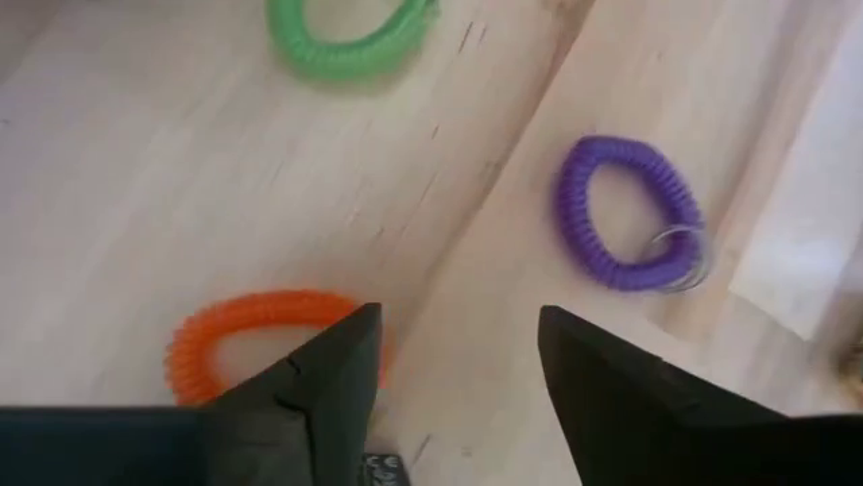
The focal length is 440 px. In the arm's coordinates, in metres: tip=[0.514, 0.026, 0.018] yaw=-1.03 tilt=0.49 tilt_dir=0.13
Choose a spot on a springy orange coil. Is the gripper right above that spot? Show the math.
Springy orange coil: pixel (286, 308)
Where the gripper would land: (446, 313)
Gap right in the picture: about -0.046 m
Gap up in the picture: about 0.002 m
Picture right, in the arm's axes = (cos(yaw), sin(yaw)) = (cos(-1.03), sin(-1.03)) = (0.515, -0.857)
Picture up, in the arm's axes = (-sin(yaw), cos(yaw)) = (0.857, 0.515)
Move = gap right * picture right + gap up * picture up = -0.046 * (0.515, -0.857) + 0.002 * (0.857, 0.515) = (-0.022, 0.040) m
Target = tip + move = (0.514, 0.026) + (-0.022, 0.040) = (0.492, 0.066) m
Length of the move = sqrt((-0.022)^2 + 0.040^2) = 0.046 m
Lined up (within 0.02 m)? 0.046 >= 0.02, so no
